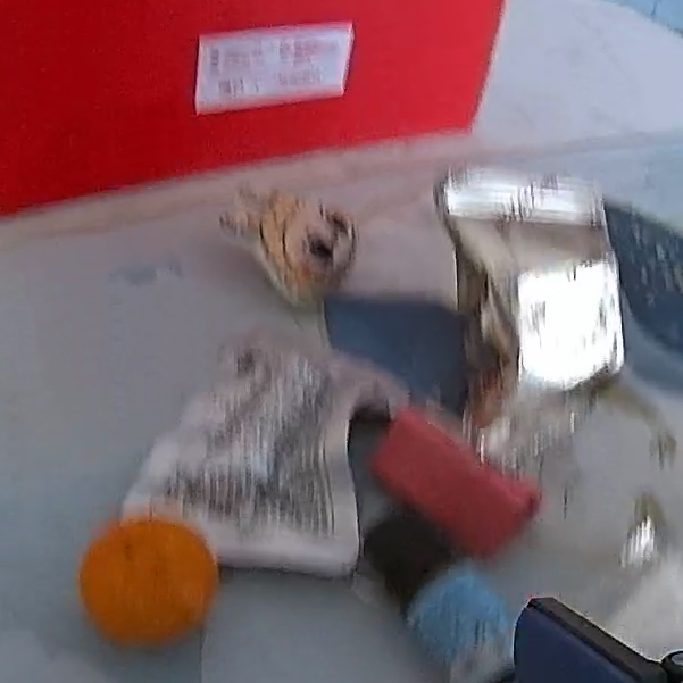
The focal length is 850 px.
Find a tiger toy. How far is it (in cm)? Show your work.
Position in the image: (294, 239)
Opposite edges: (261, 194), (340, 285)
Apparent size = √((340 − 261)² + (285 − 194)²) = 121 px
Physical size ≈ 5.0 cm
Depth = focal length × physical size ÷ apparent size = 850 × 5.0 ÷ 121 = 35.1 cm
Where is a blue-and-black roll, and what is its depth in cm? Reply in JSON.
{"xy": [454, 614], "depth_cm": 21.4}
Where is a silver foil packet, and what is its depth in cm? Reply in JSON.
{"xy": [539, 296], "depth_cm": 27.6}
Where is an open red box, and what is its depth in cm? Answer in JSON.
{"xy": [209, 68], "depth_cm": 35.8}
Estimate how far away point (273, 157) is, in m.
0.412
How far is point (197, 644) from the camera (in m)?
0.229
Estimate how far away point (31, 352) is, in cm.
30.9
